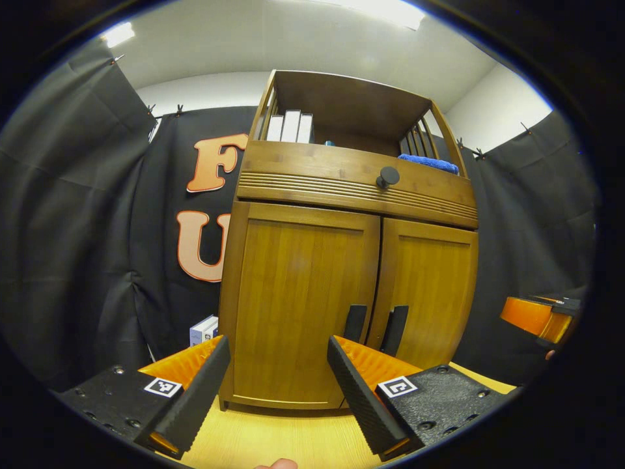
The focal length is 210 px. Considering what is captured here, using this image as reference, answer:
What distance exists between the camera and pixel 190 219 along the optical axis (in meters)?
0.745

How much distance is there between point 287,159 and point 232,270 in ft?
0.834

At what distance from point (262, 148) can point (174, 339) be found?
3.332ft

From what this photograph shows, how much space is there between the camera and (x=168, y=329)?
0.724 metres

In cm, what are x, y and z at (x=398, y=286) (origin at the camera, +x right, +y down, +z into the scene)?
(16.4, 10.9, 35.9)

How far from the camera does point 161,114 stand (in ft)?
2.517

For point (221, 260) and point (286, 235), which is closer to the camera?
point (286, 235)

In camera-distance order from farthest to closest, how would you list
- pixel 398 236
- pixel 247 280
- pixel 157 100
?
pixel 157 100 > pixel 398 236 > pixel 247 280

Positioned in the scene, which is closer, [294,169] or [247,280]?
[247,280]

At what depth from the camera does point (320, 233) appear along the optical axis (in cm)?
35.0

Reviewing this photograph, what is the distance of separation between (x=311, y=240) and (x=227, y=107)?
37.79 inches

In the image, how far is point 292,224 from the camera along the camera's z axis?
1.139ft

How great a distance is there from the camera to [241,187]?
1.169 ft

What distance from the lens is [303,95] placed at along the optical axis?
58.1cm

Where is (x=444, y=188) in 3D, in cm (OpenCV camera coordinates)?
(30.7, -11.8, 39.9)

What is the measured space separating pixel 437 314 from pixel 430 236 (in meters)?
0.196

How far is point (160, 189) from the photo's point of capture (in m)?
0.738

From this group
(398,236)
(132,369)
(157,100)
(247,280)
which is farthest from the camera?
(157,100)

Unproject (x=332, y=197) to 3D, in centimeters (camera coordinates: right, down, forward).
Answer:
(3.7, -7.5, 36.8)

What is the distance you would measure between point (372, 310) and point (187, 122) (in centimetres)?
118.5

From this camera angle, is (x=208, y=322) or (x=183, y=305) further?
(x=183, y=305)

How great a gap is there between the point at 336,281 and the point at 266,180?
240 millimetres

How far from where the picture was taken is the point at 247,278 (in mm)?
326
